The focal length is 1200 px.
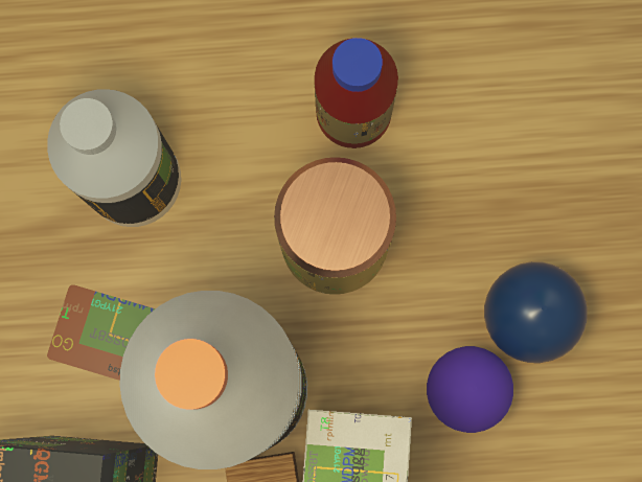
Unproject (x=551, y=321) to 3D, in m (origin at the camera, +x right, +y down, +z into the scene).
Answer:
(0.145, 0.051, 0.756)

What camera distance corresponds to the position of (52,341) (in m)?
0.822

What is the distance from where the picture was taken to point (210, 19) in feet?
2.804

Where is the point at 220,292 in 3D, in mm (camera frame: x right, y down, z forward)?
(-50, 25, 592)

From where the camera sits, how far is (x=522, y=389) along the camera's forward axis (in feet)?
2.674

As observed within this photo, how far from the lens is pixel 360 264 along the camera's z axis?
71.8 cm

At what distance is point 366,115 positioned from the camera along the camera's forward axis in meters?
0.757

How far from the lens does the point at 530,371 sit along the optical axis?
2.680 ft

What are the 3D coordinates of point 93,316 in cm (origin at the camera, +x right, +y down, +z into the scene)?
(-15.7, 5.2, 82.4)

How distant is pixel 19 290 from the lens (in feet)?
2.717

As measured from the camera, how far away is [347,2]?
85.5cm

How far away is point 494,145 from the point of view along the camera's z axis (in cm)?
84.0
